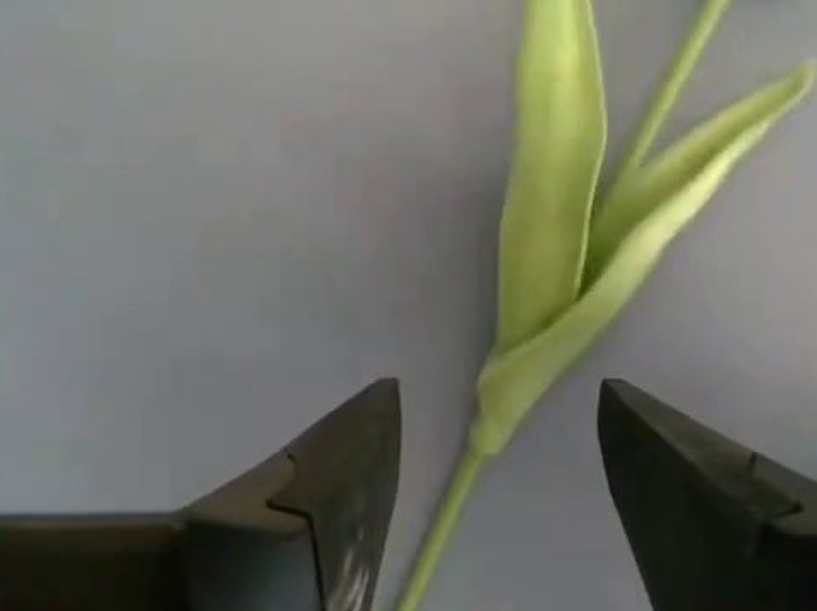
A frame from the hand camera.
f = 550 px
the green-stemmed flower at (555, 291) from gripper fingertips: 0.029 m
